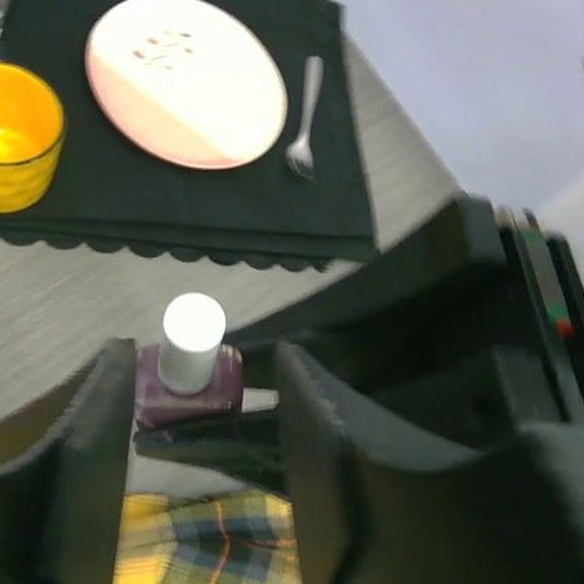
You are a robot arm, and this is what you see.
The cap appears at a camera distance of 13.6 centimeters.
A gripper closing on the cap needs an opening of about 1.4 centimeters.
Side to side, the width of the pink plate is about 21.2 centimeters.
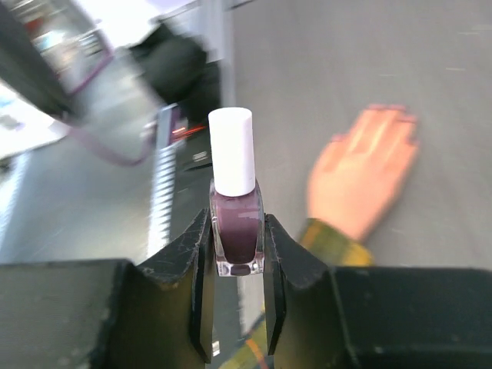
The plaid sleeve @ (327, 244) appears at a camera distance of 27.8 centimeters.
A gripper closing on the nail polish bottle needs an opening of about 1.9 centimeters.
Side to side, the width of the white cap is about 1.5 centimeters.
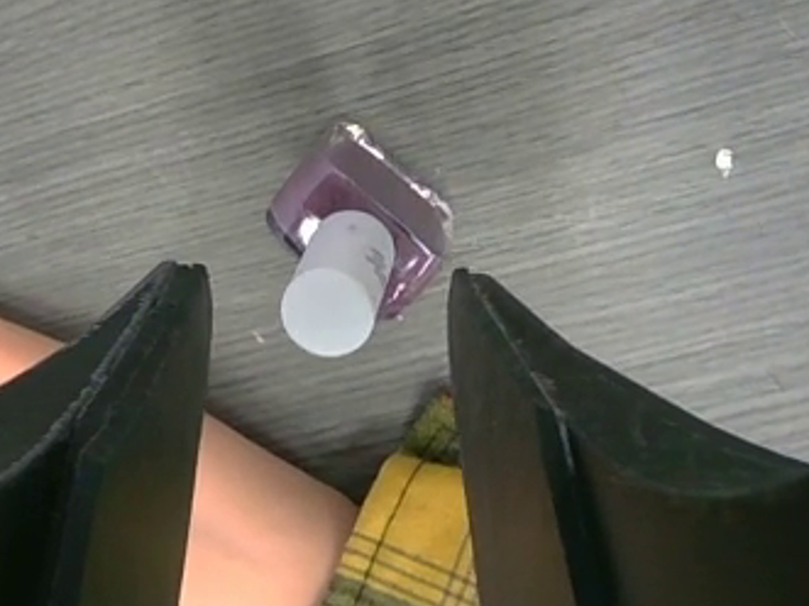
The white cap appears at a camera distance of 15.4 centimeters.
